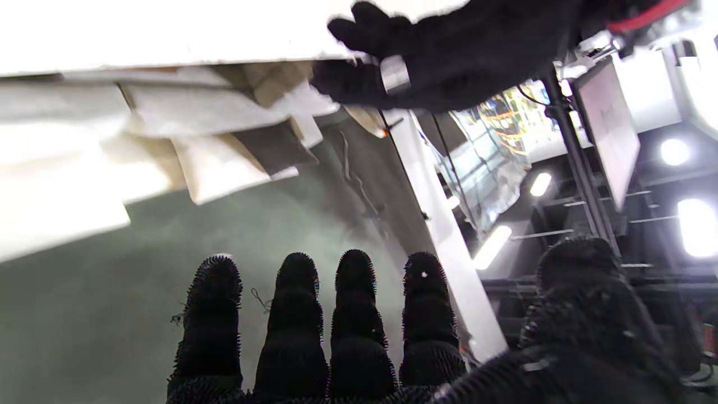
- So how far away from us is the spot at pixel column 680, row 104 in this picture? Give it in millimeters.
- 4223 mm
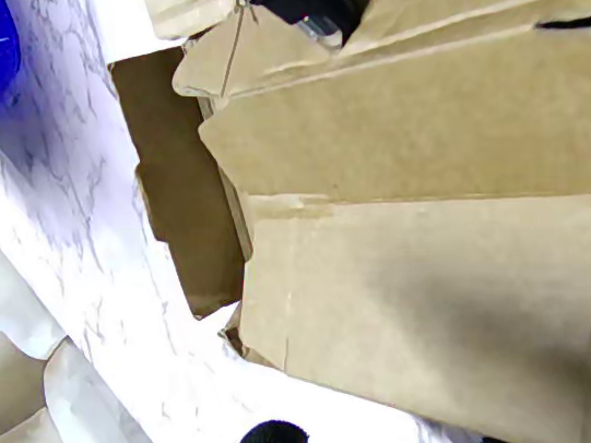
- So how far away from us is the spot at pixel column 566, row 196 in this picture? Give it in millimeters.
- 101 mm
